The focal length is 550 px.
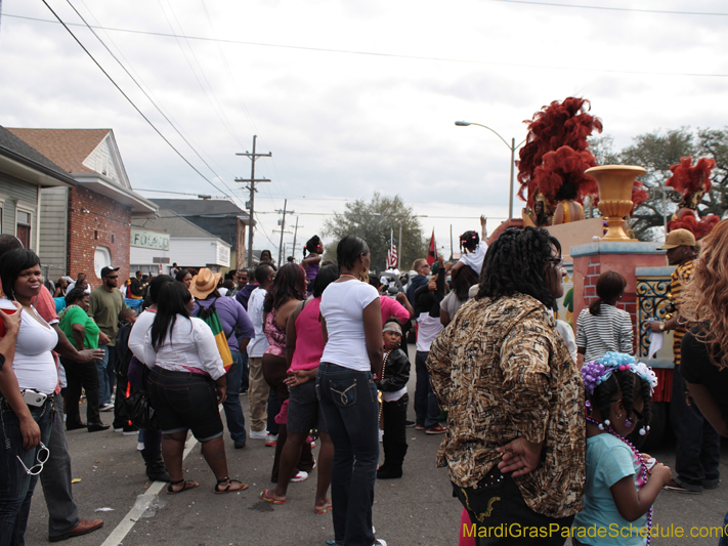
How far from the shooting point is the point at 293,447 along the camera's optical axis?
13.4 feet

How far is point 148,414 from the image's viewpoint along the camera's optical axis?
180 inches

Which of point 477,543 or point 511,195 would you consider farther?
point 511,195

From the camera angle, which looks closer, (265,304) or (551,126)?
(265,304)

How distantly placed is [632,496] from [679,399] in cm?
284

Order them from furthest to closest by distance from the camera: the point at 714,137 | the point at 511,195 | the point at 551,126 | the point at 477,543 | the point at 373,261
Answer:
1. the point at 373,261
2. the point at 714,137
3. the point at 511,195
4. the point at 551,126
5. the point at 477,543

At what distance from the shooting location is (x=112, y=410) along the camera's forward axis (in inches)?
314

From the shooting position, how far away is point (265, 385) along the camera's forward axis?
6.38 m

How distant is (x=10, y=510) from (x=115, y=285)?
5835 mm

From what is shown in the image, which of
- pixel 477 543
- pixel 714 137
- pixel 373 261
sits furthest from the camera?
pixel 373 261

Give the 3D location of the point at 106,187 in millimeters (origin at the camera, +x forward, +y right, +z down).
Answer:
(19784, -9067, -2999)

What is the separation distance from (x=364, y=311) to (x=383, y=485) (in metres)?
2.12

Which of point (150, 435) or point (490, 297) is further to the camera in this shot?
point (150, 435)

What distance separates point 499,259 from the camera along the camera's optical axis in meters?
2.22

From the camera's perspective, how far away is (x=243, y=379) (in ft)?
30.6

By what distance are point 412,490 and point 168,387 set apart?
84.9 inches

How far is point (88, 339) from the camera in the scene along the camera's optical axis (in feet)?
23.2

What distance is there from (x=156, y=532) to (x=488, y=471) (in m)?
2.88

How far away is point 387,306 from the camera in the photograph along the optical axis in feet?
15.1

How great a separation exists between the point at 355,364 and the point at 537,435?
159cm

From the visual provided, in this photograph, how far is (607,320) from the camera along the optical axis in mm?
4745

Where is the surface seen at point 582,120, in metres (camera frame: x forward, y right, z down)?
(7.72, 3.08, -2.15)

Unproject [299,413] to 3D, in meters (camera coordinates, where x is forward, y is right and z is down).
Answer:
(4.01, -0.47, 1.01)
